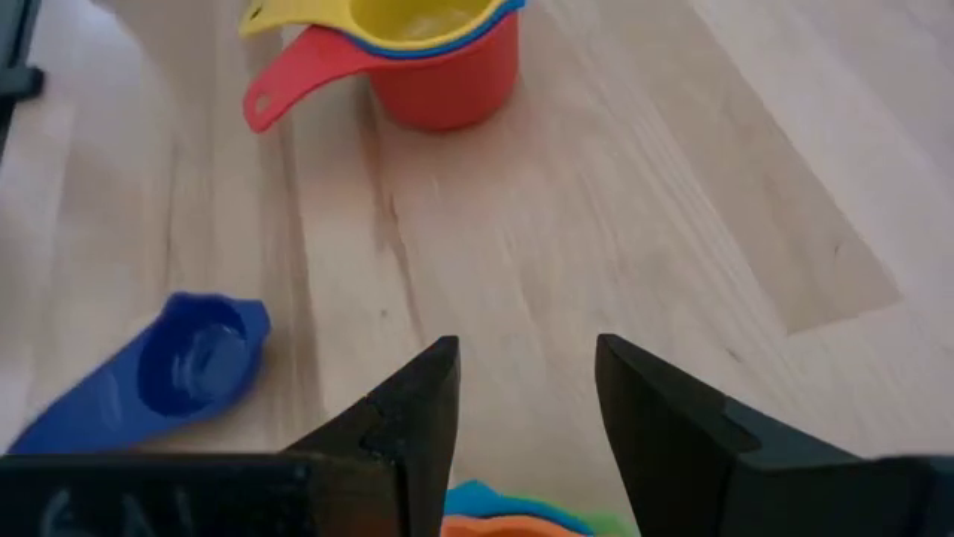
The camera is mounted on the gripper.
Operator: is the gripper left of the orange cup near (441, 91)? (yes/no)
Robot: No.
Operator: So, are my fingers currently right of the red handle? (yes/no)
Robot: Yes.
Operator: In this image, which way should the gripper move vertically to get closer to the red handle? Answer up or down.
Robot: up
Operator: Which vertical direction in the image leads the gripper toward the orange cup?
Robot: up
